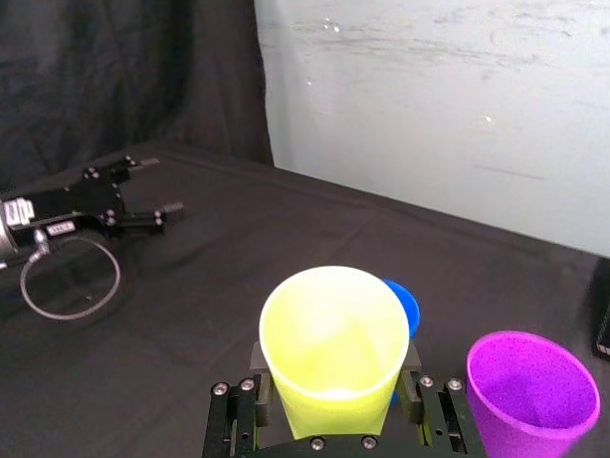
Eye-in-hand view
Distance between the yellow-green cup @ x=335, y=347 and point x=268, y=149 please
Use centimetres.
approx 77.9 centimetres
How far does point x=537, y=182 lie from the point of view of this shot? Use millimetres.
Roughly 663 millimetres from the viewpoint.
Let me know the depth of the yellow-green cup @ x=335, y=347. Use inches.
Roughly 7.3 inches from the viewpoint.
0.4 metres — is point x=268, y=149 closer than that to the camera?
no
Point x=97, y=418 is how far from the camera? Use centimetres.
It's roughly 30.3 centimetres from the lens.
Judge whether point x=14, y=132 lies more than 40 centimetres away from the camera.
yes
